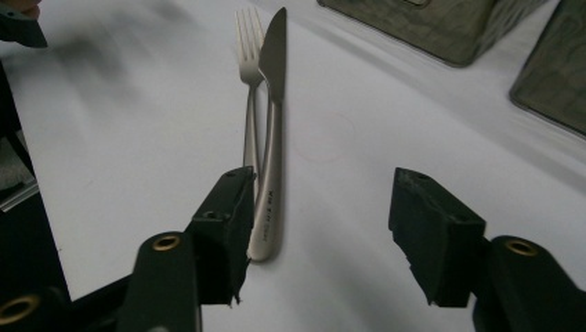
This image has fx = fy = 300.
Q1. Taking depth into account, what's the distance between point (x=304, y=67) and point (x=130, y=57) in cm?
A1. ~17.1 centimetres.

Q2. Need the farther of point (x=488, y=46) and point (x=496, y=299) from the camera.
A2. Point (x=488, y=46).

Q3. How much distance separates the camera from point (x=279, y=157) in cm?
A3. ~18.3 centimetres.

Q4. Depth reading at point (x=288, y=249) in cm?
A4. ~15.5 centimetres.

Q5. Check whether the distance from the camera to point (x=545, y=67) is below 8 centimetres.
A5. No.

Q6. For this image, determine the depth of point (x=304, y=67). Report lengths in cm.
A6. ~22.4 centimetres.

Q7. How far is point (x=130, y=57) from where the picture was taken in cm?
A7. ~27.8 centimetres.

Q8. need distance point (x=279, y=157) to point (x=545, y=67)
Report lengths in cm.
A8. ~14.7 centimetres.

